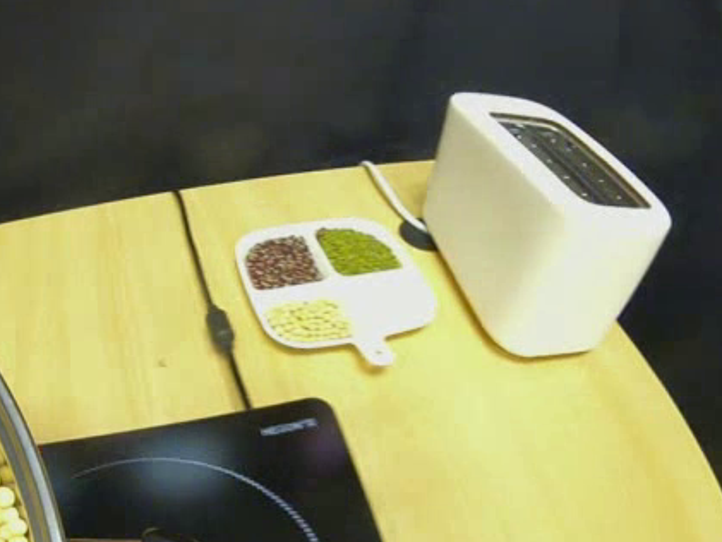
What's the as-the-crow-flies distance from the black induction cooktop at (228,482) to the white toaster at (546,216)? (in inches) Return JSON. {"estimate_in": 11.2}
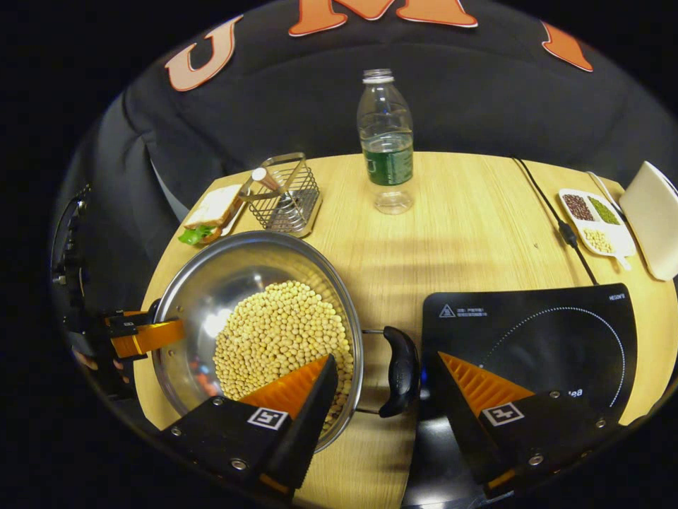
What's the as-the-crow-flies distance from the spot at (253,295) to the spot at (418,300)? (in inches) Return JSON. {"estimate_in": 7.4}
